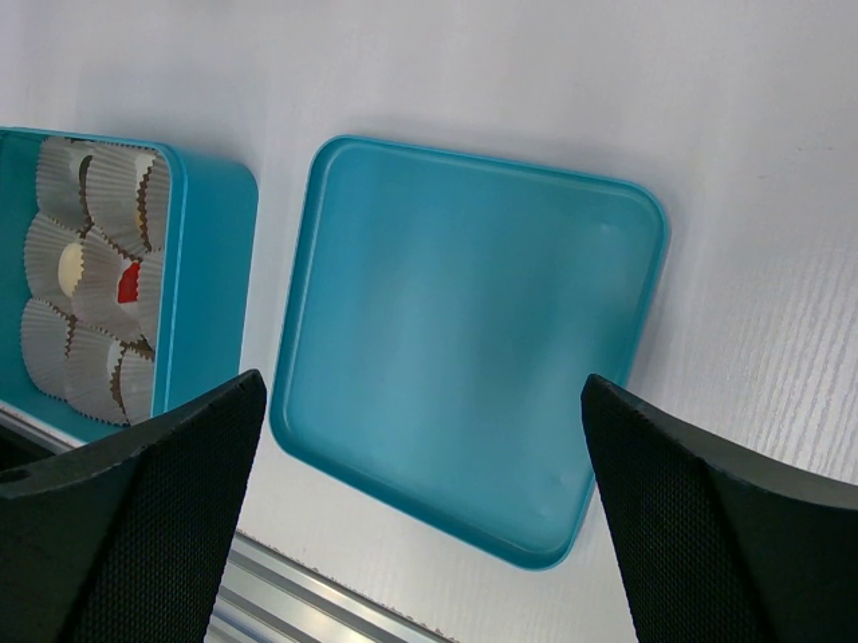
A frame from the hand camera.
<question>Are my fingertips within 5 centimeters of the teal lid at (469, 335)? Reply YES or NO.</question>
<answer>NO.</answer>
